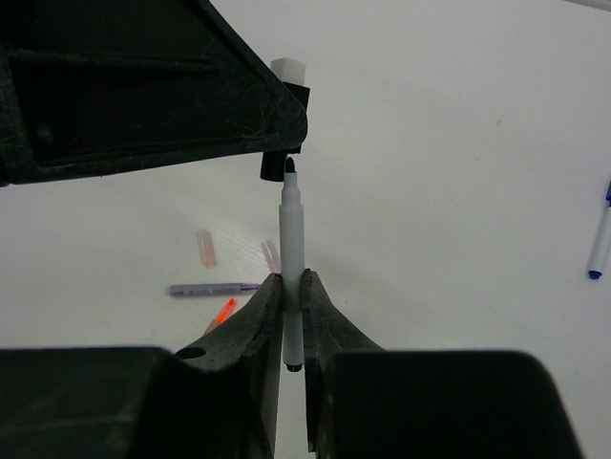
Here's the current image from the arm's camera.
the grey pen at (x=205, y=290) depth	0.380 metres
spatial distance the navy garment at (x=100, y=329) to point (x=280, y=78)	can't see any navy garment
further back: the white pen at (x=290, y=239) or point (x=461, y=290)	point (x=461, y=290)
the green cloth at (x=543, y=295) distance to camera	green cloth not visible
